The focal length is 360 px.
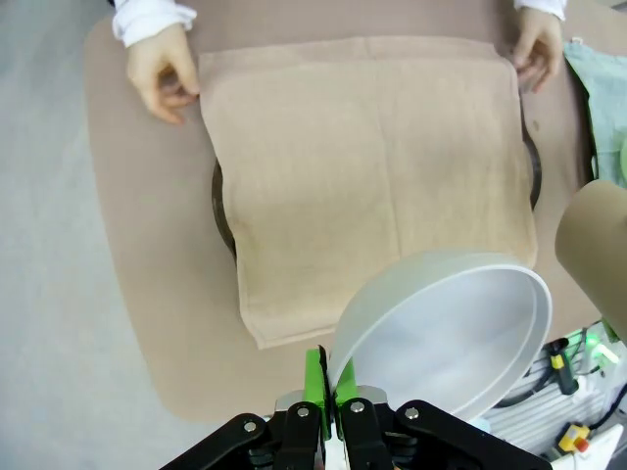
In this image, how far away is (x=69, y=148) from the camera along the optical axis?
98.9 centimetres

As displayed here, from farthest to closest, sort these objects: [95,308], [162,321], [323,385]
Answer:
[95,308] > [162,321] > [323,385]

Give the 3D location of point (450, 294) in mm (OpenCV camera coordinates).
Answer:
(66, 24, 155)

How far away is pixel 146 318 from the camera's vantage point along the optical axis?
0.41 metres

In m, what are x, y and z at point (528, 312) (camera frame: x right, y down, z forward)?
(0.112, 0.036, 0.155)

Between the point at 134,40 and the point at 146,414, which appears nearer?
the point at 134,40

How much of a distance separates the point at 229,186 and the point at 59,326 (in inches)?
45.68

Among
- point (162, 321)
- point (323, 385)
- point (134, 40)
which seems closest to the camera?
point (323, 385)

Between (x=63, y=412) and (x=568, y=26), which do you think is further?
(x=63, y=412)

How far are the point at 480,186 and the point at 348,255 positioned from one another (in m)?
0.22

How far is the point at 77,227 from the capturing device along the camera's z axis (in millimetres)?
1045

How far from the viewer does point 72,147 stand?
99.3cm

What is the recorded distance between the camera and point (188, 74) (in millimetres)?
333

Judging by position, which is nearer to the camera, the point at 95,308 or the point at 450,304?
the point at 450,304

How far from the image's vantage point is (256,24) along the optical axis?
0.37 metres

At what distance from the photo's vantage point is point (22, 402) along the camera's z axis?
1.10 m

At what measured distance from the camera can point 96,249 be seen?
3.516ft

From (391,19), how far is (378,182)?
8.90 inches

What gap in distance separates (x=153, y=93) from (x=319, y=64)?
197mm

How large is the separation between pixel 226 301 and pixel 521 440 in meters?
0.97

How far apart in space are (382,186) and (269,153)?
14.1 cm

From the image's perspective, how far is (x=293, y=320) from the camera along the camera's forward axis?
0.44 meters

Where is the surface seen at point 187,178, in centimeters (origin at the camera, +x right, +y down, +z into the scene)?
(-13.9, -7.4, 39.0)
